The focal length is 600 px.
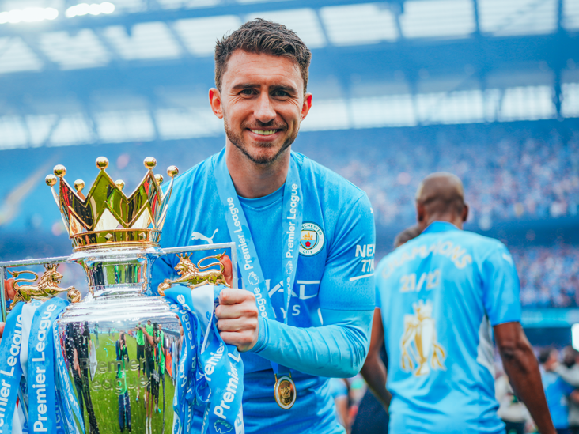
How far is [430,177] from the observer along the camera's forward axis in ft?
10.4

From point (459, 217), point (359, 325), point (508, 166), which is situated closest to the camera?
point (359, 325)

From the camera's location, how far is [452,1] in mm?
13476

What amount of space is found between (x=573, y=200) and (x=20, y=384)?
648 inches

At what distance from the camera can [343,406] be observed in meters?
5.36

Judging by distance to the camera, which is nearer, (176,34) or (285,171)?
(285,171)

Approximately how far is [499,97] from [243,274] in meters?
16.4

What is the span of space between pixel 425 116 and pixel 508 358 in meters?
14.7

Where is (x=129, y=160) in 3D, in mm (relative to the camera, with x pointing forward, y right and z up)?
(17104, -4630, 1647)

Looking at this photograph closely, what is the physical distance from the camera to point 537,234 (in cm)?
1649

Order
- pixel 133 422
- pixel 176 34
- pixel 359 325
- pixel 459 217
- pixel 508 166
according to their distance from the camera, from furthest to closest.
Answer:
pixel 508 166 → pixel 176 34 → pixel 459 217 → pixel 359 325 → pixel 133 422

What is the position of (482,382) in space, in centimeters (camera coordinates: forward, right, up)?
(274, 86, -74)

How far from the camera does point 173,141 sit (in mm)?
17308

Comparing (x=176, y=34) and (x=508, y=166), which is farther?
(x=508, y=166)

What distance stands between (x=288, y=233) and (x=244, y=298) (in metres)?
0.42

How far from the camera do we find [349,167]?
56.7ft

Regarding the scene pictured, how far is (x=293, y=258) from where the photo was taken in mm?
1597

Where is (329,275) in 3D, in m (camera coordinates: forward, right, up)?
(1.62, 0.11, -0.16)

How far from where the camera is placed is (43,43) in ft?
46.5

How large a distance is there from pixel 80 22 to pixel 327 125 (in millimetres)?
7184

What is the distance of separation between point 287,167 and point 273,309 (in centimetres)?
40

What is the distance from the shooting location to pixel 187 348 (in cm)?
120

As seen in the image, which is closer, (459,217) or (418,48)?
(459,217)
